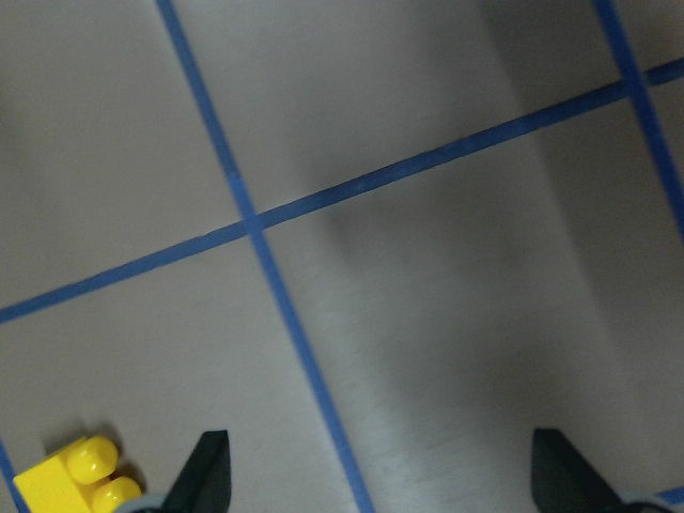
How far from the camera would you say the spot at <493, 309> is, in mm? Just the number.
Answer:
299
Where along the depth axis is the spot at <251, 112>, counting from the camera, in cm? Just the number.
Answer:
30.6
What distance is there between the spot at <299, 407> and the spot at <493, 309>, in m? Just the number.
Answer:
0.137
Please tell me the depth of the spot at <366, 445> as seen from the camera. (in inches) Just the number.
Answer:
12.4
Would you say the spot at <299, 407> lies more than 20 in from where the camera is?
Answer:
no
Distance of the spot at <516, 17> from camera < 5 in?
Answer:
no
